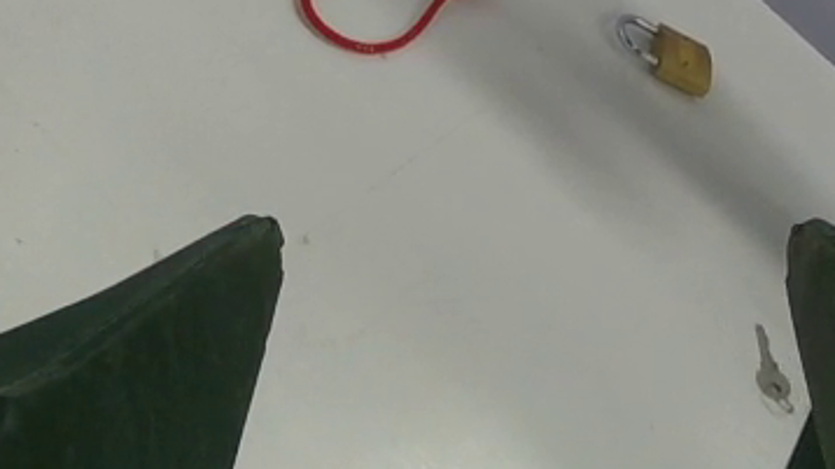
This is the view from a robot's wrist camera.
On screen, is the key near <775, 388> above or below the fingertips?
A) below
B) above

A

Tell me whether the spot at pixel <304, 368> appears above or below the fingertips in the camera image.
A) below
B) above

A

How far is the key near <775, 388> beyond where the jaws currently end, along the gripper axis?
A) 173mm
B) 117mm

B

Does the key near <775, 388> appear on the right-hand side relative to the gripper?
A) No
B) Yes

B

